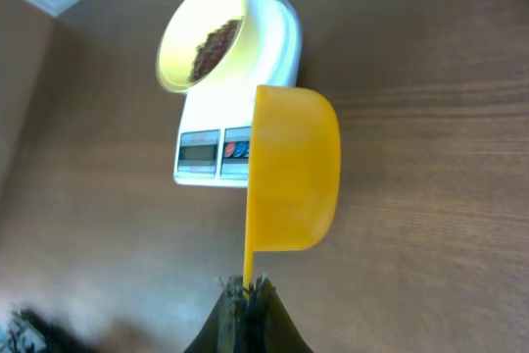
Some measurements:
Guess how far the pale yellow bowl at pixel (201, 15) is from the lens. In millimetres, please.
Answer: 352 mm
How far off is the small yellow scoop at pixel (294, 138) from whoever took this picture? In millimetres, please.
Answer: 101 mm
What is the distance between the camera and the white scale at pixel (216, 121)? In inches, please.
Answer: 14.2 in
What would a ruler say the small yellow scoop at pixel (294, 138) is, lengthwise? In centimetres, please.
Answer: 5.6 cm
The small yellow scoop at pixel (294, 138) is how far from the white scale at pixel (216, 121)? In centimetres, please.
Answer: 27.0 cm
